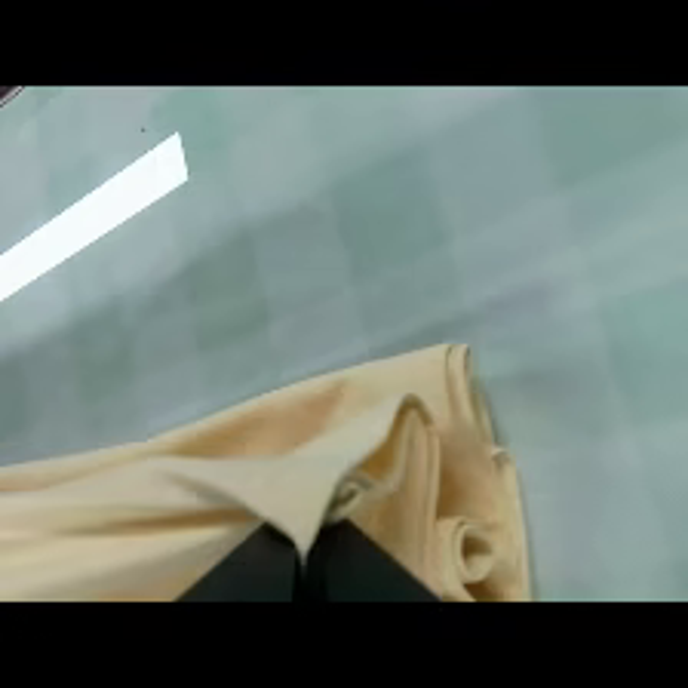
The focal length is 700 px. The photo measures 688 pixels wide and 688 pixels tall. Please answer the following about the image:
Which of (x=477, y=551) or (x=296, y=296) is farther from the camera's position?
(x=296, y=296)

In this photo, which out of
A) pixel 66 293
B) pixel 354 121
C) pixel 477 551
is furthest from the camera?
pixel 66 293

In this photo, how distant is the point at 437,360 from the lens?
0.755 feet

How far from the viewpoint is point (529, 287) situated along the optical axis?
0.745 ft

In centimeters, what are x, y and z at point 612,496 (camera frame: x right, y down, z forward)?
(9.4, 3.4, 21.0)

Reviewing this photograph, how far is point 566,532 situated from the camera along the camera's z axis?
216 mm

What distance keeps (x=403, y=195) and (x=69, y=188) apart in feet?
0.586

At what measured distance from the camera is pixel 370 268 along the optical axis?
0.258 meters

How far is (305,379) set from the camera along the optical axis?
27.1 centimetres

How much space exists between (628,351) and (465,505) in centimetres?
6.7

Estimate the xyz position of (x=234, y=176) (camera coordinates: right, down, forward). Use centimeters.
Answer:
(-2.6, -8.6, 29.3)

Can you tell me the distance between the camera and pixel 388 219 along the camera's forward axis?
0.836ft

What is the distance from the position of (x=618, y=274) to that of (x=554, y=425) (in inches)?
1.95

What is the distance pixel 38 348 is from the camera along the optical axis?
0.352 m

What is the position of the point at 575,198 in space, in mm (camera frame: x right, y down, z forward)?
(87, -58, 221)

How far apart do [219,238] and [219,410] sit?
72 millimetres

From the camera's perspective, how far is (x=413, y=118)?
25.1 cm

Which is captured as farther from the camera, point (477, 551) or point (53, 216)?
point (53, 216)

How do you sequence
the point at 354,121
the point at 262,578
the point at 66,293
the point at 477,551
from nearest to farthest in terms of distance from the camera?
the point at 262,578 < the point at 477,551 < the point at 354,121 < the point at 66,293

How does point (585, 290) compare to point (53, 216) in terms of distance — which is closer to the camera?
point (585, 290)

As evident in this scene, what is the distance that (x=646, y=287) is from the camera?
20.9cm

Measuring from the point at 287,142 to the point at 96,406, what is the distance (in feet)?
0.487

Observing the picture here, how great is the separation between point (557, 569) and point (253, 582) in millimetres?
120
